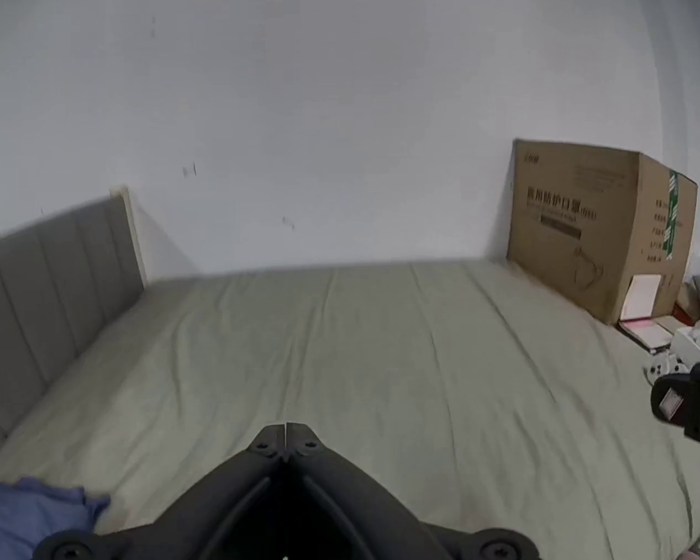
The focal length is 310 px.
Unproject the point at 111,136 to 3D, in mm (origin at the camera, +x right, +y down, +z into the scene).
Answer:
(-835, -557, 842)

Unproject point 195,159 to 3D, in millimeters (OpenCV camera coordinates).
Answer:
(-517, -432, 953)

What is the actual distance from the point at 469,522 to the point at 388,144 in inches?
42.72

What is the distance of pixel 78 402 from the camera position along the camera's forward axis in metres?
0.424

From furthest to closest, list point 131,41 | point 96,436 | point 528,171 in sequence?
point 528,171, point 131,41, point 96,436

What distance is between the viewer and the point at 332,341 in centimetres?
68.5

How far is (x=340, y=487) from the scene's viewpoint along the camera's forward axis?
6.9cm

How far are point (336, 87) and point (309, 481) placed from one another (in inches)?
44.71

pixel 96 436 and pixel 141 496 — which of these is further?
pixel 96 436

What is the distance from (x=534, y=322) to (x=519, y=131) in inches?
32.37

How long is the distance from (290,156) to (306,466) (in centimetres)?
107.0

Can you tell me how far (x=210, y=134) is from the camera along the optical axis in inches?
36.73

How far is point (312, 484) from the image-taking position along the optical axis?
0.233 feet

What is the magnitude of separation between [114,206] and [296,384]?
2.793 feet

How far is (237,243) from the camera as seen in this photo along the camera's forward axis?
1.088m

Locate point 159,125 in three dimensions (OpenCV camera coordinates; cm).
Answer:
(-63.4, -56.5, 87.7)

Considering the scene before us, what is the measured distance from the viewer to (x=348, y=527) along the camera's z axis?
0.056 m

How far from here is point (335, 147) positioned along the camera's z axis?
3.392 ft

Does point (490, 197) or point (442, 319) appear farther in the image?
point (490, 197)

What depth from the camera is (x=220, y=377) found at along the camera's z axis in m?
0.548

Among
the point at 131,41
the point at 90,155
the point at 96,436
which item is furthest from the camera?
the point at 90,155

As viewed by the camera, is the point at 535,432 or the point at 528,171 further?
the point at 528,171

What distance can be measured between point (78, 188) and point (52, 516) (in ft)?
3.876
